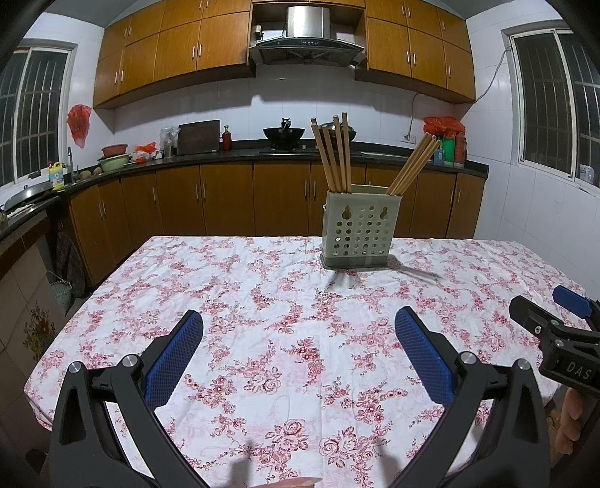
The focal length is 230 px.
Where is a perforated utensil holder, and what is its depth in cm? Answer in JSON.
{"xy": [359, 221], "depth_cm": 37.9}
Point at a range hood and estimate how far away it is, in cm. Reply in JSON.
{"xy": [286, 48], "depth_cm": 121.6}
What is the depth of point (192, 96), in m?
1.643
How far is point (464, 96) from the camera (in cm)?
134.6
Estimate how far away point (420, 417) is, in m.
0.155
